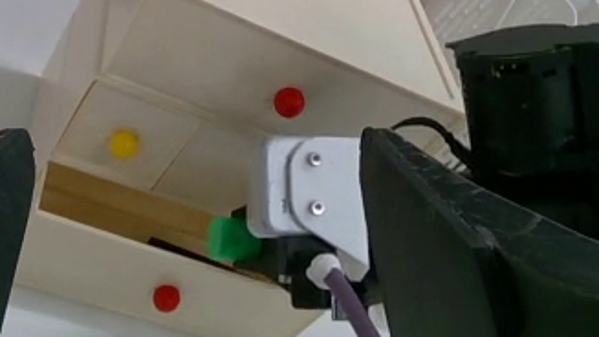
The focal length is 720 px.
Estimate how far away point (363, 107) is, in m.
0.456
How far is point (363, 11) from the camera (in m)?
0.498
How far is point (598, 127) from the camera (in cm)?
30.2
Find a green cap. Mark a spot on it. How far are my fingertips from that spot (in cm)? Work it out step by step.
Where the fingertips would meet: at (191, 143), depth ≈ 14.9 cm
Green cap: at (228, 237), depth ≈ 42.8 cm
Ahead = object depth − fingertip depth = 42.8 − 14.9 = 27.9 cm
Right of the fingertips ≈ 1.1 cm
Down from the fingertips ≈ 8.6 cm
Total distance = √(ahead² + right² + down²) = √(27.9² + 1.1² + 8.6²) = 29.2 cm
